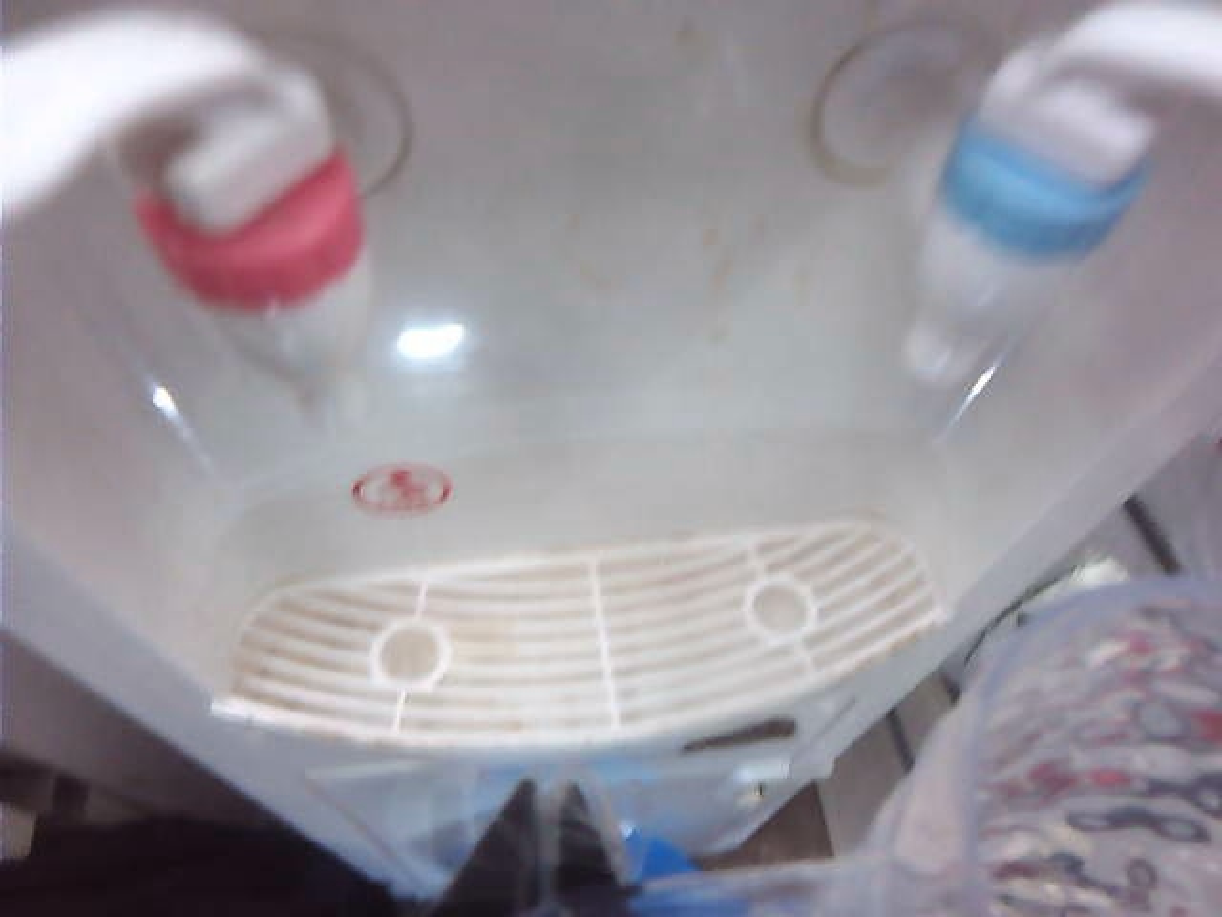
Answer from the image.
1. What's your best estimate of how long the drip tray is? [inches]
9.0
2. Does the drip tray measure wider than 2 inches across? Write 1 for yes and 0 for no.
1
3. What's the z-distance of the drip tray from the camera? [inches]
11.2
